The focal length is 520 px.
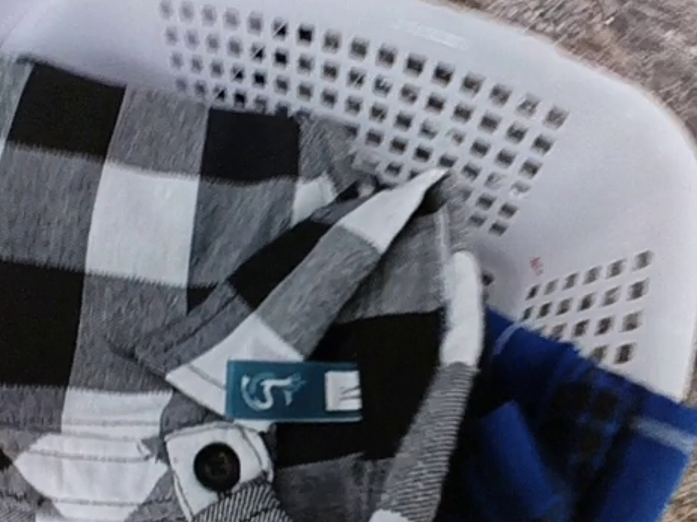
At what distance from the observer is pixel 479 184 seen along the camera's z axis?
20.4 centimetres

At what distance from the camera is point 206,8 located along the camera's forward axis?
179 mm

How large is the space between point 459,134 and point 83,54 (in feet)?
0.525

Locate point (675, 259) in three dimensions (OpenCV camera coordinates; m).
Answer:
(0.097, -0.002, 0.133)

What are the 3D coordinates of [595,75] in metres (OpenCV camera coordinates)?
(0.080, -0.062, 0.149)

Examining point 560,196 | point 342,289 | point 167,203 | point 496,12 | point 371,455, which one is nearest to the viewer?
point 371,455

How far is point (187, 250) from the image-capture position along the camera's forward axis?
165 mm

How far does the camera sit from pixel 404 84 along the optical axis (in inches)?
7.05

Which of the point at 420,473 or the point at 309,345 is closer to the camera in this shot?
the point at 420,473

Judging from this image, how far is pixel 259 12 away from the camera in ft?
0.566

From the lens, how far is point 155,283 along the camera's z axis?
0.519 feet

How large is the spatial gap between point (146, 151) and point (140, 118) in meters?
0.013

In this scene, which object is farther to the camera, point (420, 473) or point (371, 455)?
point (371, 455)

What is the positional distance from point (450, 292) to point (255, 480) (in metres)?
0.070

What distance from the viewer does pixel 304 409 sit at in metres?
0.129

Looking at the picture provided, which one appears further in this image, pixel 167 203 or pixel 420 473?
pixel 167 203

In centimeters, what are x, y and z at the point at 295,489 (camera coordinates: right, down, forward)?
(-1.4, 5.9, 12.4)

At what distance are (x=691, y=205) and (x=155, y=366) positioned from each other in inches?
6.82

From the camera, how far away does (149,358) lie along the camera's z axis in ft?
0.488

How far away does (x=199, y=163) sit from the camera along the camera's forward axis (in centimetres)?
17.4

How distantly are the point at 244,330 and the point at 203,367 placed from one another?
0.017m

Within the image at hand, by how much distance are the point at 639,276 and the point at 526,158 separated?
62 millimetres

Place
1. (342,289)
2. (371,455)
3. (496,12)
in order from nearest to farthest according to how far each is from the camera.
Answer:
(371,455)
(342,289)
(496,12)
